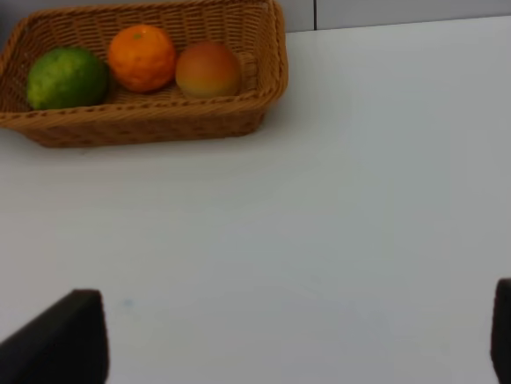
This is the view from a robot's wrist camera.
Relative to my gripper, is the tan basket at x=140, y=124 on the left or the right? left
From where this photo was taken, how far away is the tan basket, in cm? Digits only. 51
